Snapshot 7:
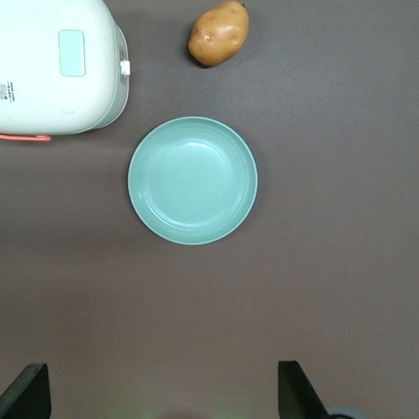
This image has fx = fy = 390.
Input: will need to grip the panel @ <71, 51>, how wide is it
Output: My estimate is 2.5 centimeters.
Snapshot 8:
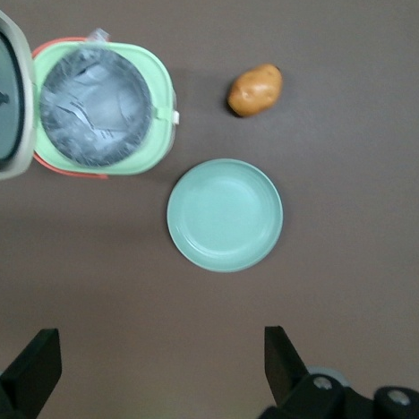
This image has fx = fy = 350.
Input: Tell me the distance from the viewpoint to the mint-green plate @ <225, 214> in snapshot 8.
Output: Depth: 61.0 centimeters.
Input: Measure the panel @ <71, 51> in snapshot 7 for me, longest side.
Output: My estimate is 4.5 centimeters.
